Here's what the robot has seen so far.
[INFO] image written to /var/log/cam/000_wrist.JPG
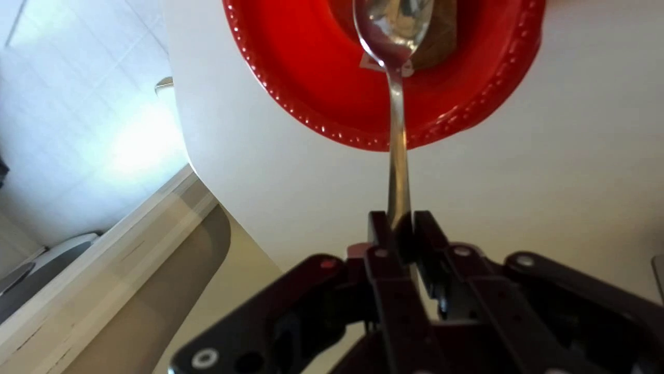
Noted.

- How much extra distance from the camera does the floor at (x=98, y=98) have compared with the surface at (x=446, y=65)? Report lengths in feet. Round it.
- The floor at (x=98, y=98) sits 4 ft further back.
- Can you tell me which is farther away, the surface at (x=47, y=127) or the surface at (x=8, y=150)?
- Farther: the surface at (x=8, y=150)
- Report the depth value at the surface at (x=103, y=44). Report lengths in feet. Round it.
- 4 ft.
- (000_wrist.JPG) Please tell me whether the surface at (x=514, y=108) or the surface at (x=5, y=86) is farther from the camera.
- I think the surface at (x=5, y=86).
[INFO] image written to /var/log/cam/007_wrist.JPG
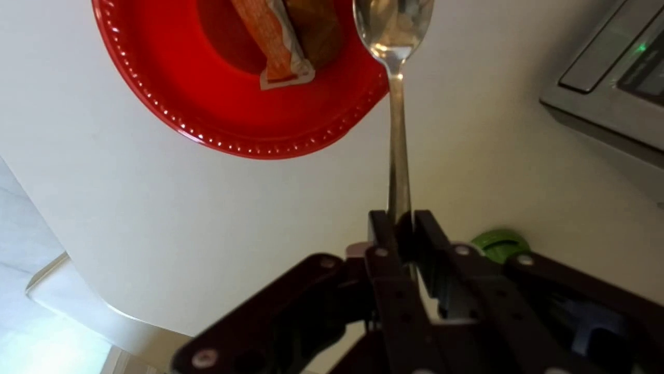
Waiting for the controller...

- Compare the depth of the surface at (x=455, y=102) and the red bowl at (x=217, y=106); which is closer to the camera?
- Should be the red bowl at (x=217, y=106).
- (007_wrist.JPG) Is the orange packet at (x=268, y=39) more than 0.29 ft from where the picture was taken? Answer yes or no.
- yes
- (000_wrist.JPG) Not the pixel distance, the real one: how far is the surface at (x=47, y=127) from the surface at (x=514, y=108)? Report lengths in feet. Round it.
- Estimated: 7 ft.
